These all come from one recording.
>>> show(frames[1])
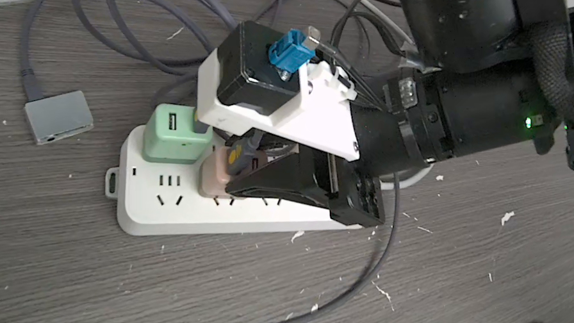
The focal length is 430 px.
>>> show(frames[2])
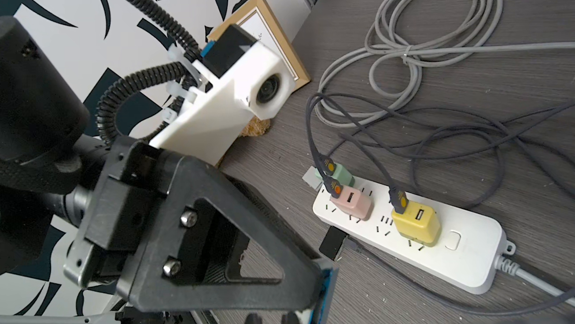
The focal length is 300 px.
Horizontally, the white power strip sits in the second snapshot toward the right.
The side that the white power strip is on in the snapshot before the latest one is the left.
